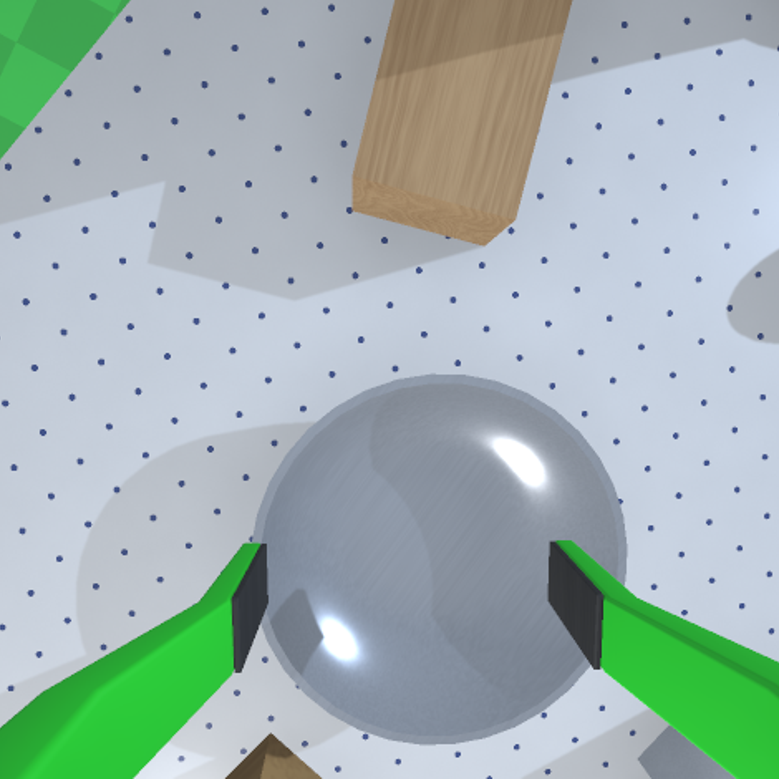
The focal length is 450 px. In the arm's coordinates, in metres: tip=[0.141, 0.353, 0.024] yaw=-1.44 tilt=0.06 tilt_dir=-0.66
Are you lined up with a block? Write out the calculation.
Block: pixel (459, 105)
Going straight down, the gripper lands at: (394, 517)
Gap right in the image ~ 0.017 m
Gap up in the image ~ 0.137 m
Image right, in the arm's axes = (cos(yaw), sin(yaw)) = (cos(-1.44), sin(-1.44)) = (0.130, -0.991)
Image up, in the arm's axes = (-sin(yaw), cos(yaw)) = (0.991, 0.130)
Move = gap right * image right + gap up * image up = 0.017 * (0.130, -0.991) + 0.137 * (0.991, 0.130) = (0.138, 0.001) m
Goal = tip + move = (0.141, 0.353) + (0.138, 0.001) = (0.279, 0.354) m
Distance to move = sqrt(0.138**2 + 0.001**2) = 0.138 m
Lined up (within 0.02 m)? 0.138 >= 0.02, so no
